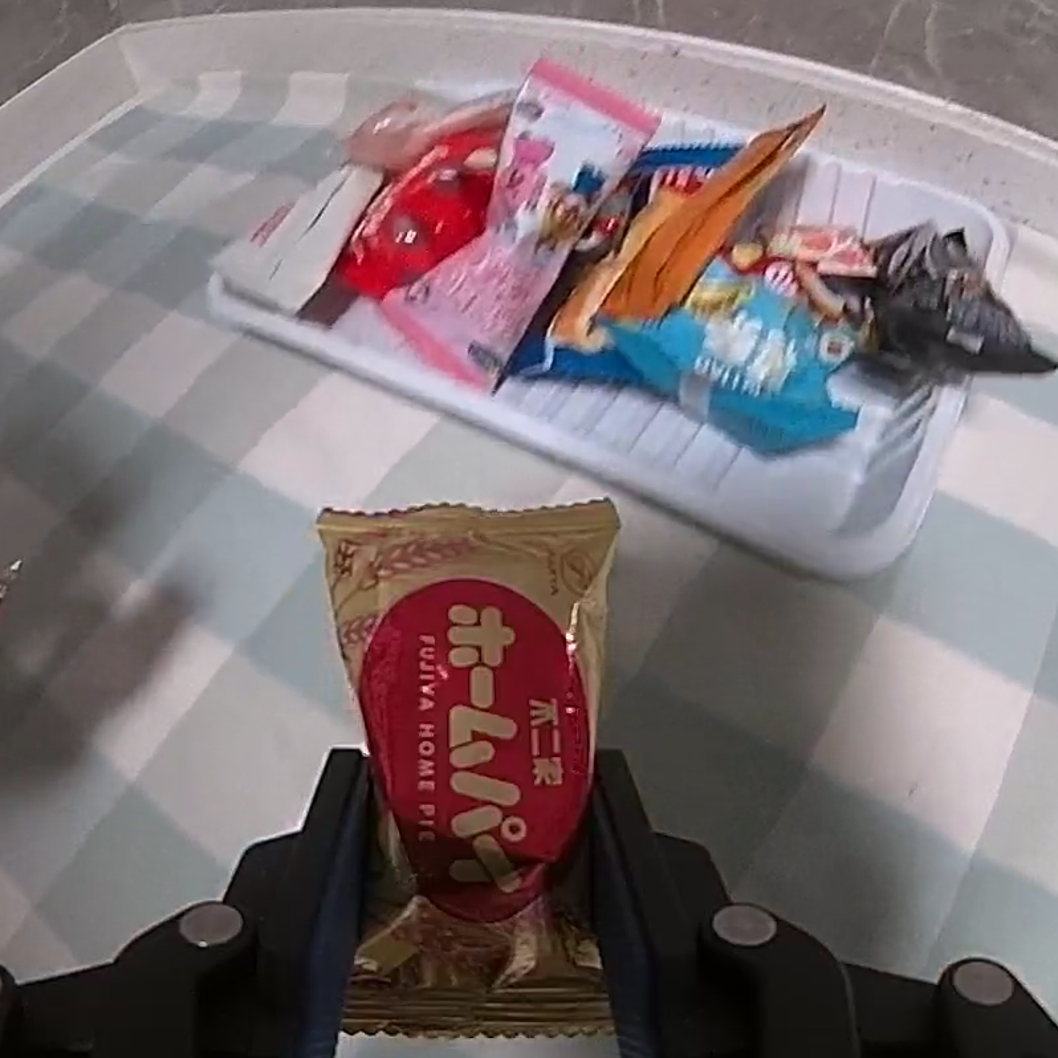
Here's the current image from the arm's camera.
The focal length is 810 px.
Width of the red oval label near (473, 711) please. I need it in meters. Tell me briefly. To fit around the red oval label near (473, 711), the fingers should spread 0.028 m.
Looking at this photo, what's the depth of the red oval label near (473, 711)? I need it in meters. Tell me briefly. The camera sees the red oval label near (473, 711) at a depth of 0.104 m.
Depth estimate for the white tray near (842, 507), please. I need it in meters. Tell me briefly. From where the picture was taken, the white tray near (842, 507) is about 0.221 m away.
